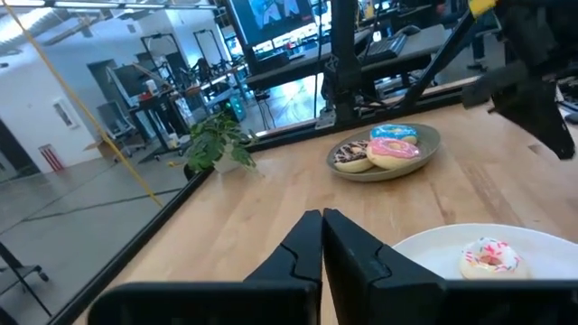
What is the direct line distance between pixel (231, 96) and pixel (430, 211), in meters? Number only.
4.20
For this photo, is pixel (231, 96) or pixel (430, 211) closer to the camera?
pixel (430, 211)
Determine the distance from pixel (53, 211) to pixel (300, 23). Give it in meters. Number only.
4.06
Pixel (152, 171) is how far from pixel (233, 158), in meters? Number only.
3.61
Camera distance of pixel (380, 310), in meters? Number only.
0.05
